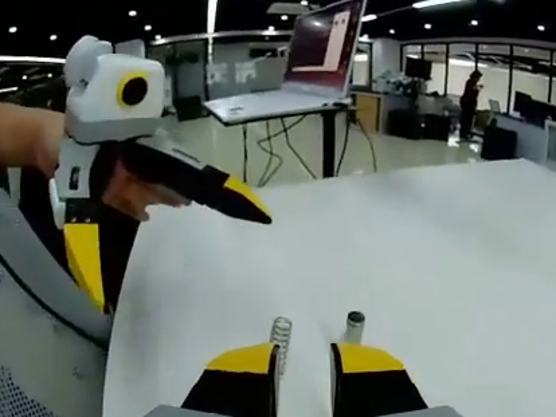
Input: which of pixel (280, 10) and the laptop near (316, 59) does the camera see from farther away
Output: Pixel (280, 10)
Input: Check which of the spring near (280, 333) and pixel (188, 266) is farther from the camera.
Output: Pixel (188, 266)
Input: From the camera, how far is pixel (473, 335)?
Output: Approx. 7.4 inches
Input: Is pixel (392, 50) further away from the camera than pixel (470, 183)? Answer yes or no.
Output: Yes
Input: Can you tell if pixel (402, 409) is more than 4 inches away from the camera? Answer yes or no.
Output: No
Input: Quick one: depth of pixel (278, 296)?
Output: Approx. 10.5 inches
